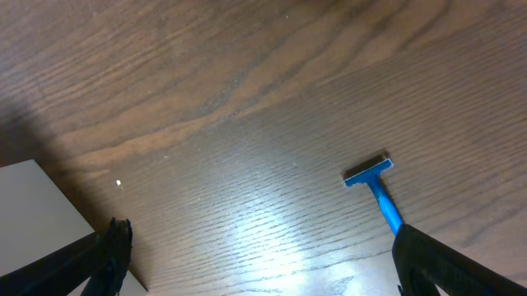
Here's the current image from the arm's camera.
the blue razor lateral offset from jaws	right 8.8 cm
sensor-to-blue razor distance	22.6 cm
